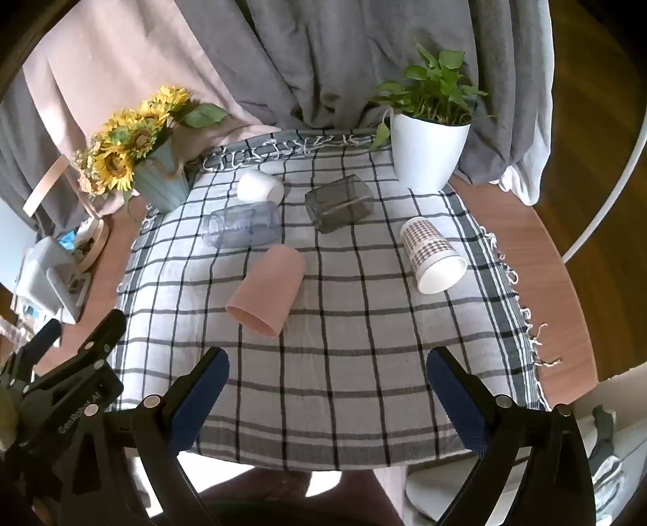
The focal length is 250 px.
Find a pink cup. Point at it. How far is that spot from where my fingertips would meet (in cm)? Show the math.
Where the fingertips would meet: pixel (329, 346), depth ≈ 12.9 cm
Pink cup: pixel (261, 302), depth ≈ 27.3 cm
Forward = object depth − fingertip depth = 27.3 − 12.9 = 14.4 cm
Right of the fingertips ≈ -7.5 cm
Down from the fingertips ≈ -0.9 cm
Total distance = √(forward² + right² + down²) = √(14.4² + (-7.5)² + (-0.9)²) = 16.3 cm
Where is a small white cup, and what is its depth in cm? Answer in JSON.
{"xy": [257, 187], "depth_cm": 39.7}
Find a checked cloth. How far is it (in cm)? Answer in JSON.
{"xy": [335, 393], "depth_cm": 27.5}
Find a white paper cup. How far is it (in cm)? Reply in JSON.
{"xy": [439, 267], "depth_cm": 28.3}
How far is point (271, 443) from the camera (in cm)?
24.7
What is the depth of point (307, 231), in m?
0.406
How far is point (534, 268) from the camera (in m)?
0.329
